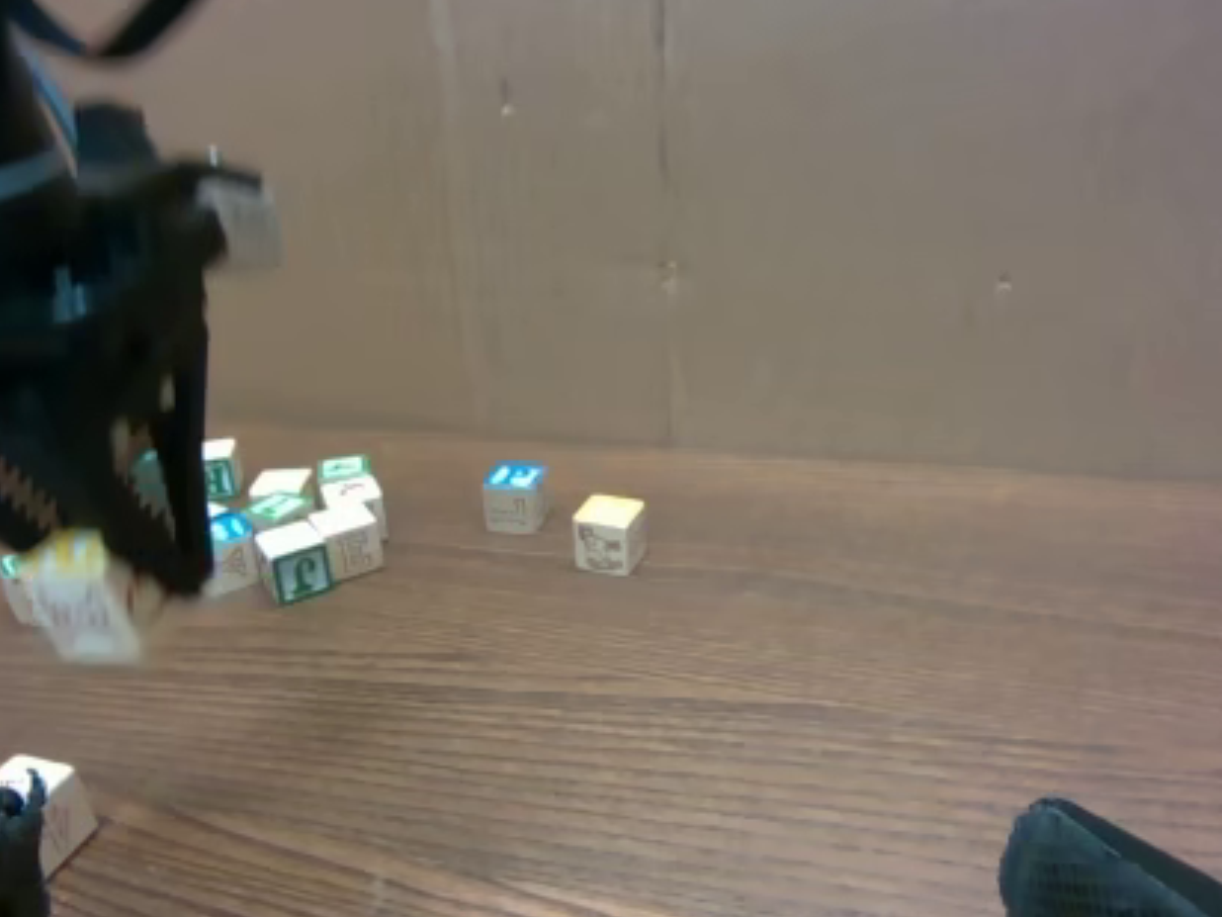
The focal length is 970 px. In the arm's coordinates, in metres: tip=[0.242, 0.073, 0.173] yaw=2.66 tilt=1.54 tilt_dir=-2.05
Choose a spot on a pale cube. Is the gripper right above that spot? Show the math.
Pale cube: at (69, 820)
Spot straight below the gripper: below the image
Error right in the image ≈ -0.187 m
Error up in the image ≈ 0.189 m
Image right, in the arm's axes = (cos(yaw), sin(yaw)) = (cos(2.66), sin(2.66)) = (-0.886, 0.463)
Image up, in the arm's axes = (-sin(yaw), cos(yaw)) = (-0.463, -0.886)
Move = error right × image right + error up × image up = -0.187 × (-0.886, 0.463) + 0.189 × (-0.463, -0.886) = (0.078, -0.254) m
New position = tip + move = (0.242, 0.073) + (0.078, -0.254) = (0.320, -0.181) m
Distance to move = √(0.078² + (-0.254)²) = 0.266 m
Lined up (within 0.02 m)? 0.266 ≥ 0.02, so no
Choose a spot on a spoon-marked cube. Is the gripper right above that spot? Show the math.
Spoon-marked cube: at (295, 553)
Spot straight below the gripper: below the image
Error right in the image ≈ -0.143 m
Error up in the image ≈ 0.360 m
Image right, in the arm's axes = (cos(yaw), sin(yaw)) = (cos(2.66), sin(2.66)) = (-0.886, 0.463)
Image up, in the arm's axes = (-sin(yaw), cos(yaw)) = (-0.463, -0.886)
Move = error right × image right + error up × image up = -0.143 × (-0.886, 0.463) + 0.360 × (-0.463, -0.886) = (-0.040, -0.385) m
New position = tip + move = (0.242, 0.073) + (-0.040, -0.385) = (0.202, -0.312) m
Distance to move = √((-0.040)² + (-0.385)²) = 0.387 m
Lined up (within 0.02 m)? 0.387 ≥ 0.02, so no
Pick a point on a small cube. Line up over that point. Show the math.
Small cube: at (609, 520)
Spot straight below the gripper: below the image
Error right in the image ≈ 0.018 m
Error up in the image ≈ 0.366 m
Image right, in the arm's axes = (cos(yaw), sin(yaw)) = (cos(2.66), sin(2.66)) = (-0.886, 0.463)
Image up, in the arm's axes = (-sin(yaw), cos(yaw)) = (-0.463, -0.886)
Move = error right × image right + error up × image up = 0.018 × (-0.886, 0.463) + 0.366 × (-0.463, -0.886) = (-0.185, -0.316) m
New position = tip + move = (0.242, 0.073) + (-0.185, -0.316) = (0.057, -0.243) m
Distance to move = √((-0.185)² + (-0.316)²) = 0.366 m
Lined up before the move (within 0.02 m)? 0.366 ≥ 0.02, so no
